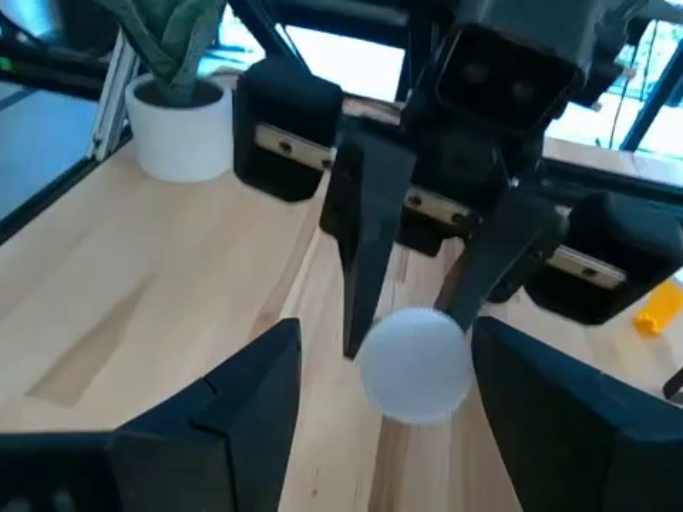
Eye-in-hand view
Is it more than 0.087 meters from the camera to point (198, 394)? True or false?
False
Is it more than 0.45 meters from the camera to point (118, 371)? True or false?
False
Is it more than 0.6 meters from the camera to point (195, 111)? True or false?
False
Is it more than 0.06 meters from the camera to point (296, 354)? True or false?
True
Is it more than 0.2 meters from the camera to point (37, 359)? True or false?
True
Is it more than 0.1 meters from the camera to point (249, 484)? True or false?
False
